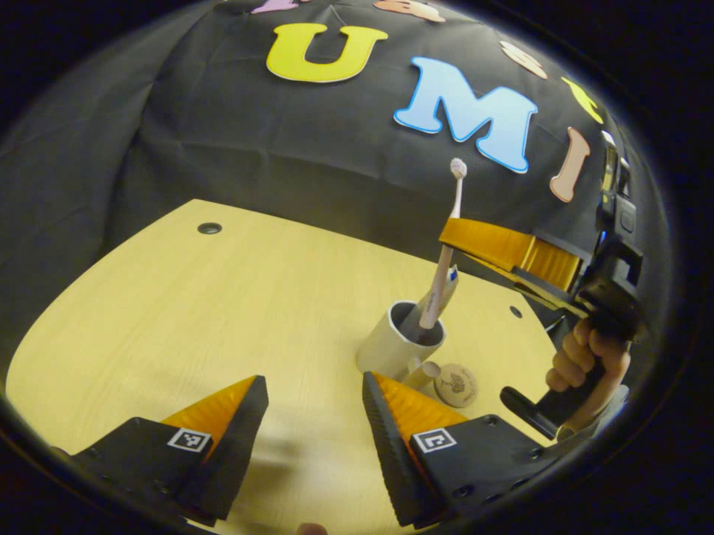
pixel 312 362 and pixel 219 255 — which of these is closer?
pixel 312 362

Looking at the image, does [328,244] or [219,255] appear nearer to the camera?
[219,255]

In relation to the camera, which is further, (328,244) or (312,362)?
(328,244)

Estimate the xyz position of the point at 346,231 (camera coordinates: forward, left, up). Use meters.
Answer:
(0.686, 0.030, 0.119)

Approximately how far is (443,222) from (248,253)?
54.0 centimetres

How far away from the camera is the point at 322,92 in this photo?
0.467 meters

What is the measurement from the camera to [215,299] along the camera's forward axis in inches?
12.05

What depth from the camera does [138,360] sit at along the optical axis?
168 mm

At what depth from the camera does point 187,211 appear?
19.86 inches

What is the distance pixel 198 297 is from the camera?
0.294m

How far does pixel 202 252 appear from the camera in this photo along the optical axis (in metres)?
0.388

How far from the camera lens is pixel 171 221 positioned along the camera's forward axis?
438 millimetres

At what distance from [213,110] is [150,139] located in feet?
0.988

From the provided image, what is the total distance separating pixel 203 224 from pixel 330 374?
476 millimetres

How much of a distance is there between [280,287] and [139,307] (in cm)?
23.6

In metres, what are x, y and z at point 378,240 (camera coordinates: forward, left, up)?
(0.698, -0.066, 0.091)

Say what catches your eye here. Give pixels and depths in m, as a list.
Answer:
- round coaster (457, 384): 0.313 m
- cup (390, 345): 0.259 m
- desktop (213, 313): 0.284 m
- toothbrush (440, 279): 0.224 m

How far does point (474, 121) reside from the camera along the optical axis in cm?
49.1
